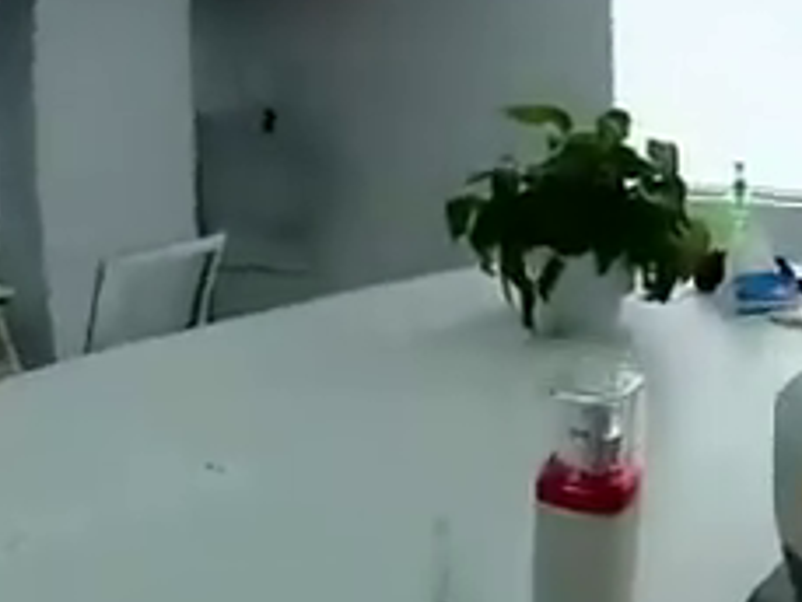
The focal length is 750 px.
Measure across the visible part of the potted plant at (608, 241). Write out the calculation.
Physical span ≈ 31.3 cm
Opposite edges: (496, 168), (675, 285)
Apparent span = sqrt((675 - 496)^2 + (285 - 168)^2) = 214 px
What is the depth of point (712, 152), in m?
2.370
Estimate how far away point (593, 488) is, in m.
0.280
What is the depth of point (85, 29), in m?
2.343
